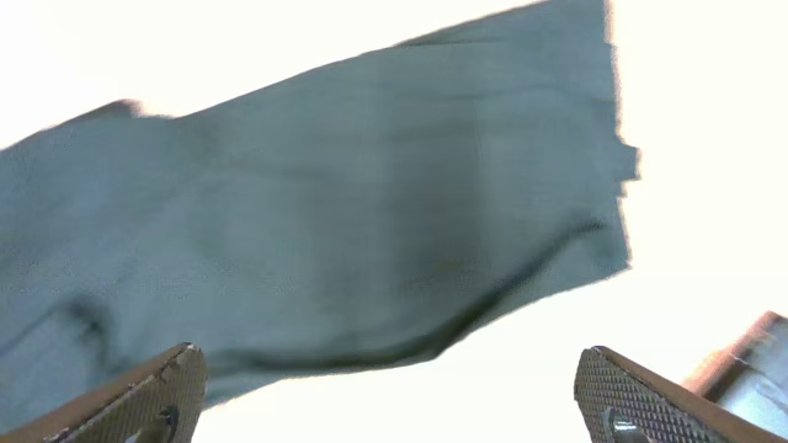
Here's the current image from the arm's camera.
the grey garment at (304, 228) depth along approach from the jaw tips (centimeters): 20.0
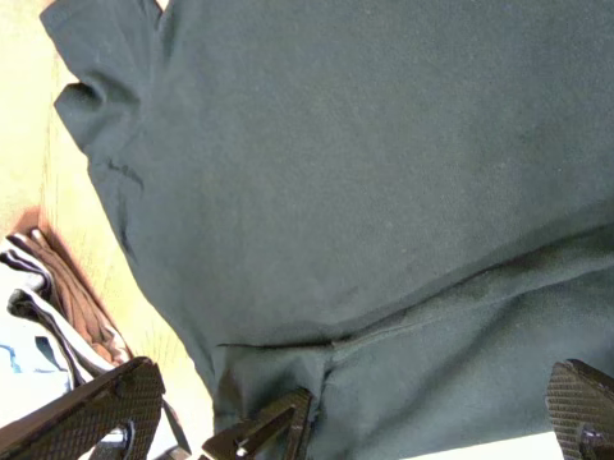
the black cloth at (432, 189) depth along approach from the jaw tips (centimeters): 14.3
